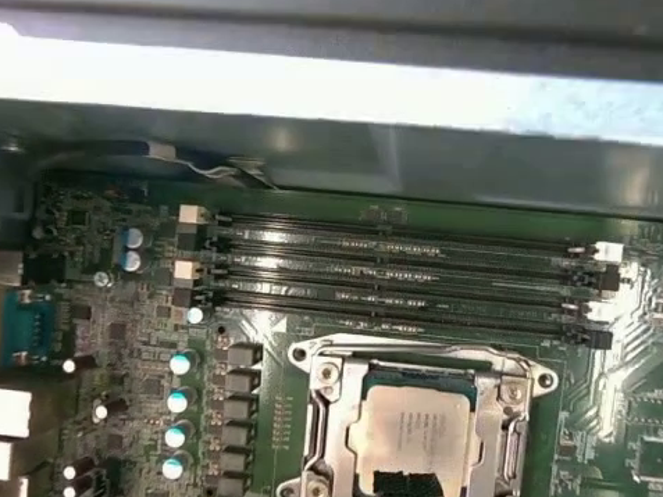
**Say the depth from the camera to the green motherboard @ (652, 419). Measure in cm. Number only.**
19.5

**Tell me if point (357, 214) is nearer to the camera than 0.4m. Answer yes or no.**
yes

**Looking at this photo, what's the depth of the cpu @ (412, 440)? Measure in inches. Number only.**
7.9

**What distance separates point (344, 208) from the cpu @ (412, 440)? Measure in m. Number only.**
0.092

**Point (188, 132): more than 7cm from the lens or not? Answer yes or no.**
yes

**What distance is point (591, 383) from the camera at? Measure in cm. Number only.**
19.9

